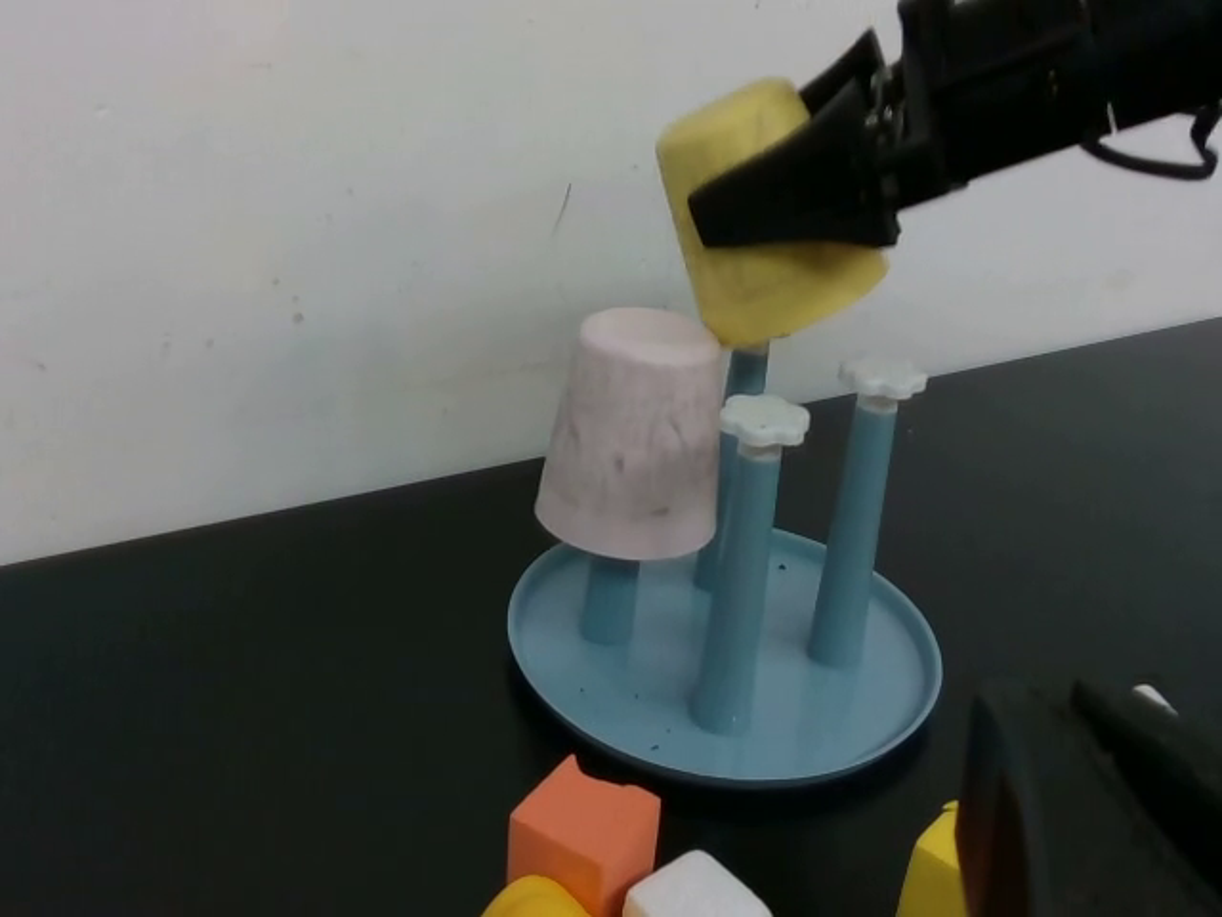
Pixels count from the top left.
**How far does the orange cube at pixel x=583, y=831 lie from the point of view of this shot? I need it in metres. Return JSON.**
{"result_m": 0.37}

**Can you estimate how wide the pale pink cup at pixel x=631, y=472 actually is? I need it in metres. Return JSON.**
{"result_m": 0.07}

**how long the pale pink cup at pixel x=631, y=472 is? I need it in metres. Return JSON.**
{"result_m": 0.11}

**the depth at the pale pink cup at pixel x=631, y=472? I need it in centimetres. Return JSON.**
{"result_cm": 47}

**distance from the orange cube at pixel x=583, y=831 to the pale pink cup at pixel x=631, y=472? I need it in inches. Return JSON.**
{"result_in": 6}

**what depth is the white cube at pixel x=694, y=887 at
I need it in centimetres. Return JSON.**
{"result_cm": 36}

